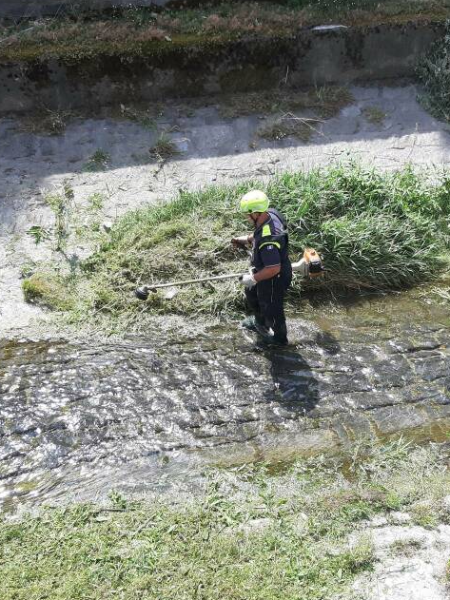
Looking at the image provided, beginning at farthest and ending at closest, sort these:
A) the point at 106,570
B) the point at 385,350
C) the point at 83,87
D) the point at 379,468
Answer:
the point at 83,87 > the point at 385,350 > the point at 379,468 > the point at 106,570

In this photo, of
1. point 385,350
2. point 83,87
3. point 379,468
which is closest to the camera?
point 379,468

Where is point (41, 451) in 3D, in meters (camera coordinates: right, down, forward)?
(-1.39, 1.15, 5.06)

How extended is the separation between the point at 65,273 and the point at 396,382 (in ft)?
10.8

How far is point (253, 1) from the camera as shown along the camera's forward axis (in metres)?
9.03

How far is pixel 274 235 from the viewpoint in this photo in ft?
17.9

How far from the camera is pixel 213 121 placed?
27.0 feet

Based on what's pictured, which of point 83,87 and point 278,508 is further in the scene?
point 83,87

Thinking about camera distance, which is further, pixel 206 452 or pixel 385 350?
pixel 385 350

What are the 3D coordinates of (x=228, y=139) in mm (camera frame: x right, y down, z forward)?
(47, -1966, 8041)

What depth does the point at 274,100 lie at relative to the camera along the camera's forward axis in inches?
335

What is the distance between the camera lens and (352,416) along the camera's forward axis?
549cm

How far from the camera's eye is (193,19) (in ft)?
28.1

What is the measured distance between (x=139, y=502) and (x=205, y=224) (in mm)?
3098

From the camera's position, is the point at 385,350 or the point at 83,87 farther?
the point at 83,87

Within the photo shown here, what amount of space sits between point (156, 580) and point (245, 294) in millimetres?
2785

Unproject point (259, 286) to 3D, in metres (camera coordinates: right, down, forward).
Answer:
(0.30, -0.12, 5.69)

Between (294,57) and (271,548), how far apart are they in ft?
20.9

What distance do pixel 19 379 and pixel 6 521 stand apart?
135 cm

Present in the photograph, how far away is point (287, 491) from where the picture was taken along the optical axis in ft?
15.8

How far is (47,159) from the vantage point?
7.61 m

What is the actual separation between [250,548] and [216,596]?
0.40 m

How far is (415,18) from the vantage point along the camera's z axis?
342 inches
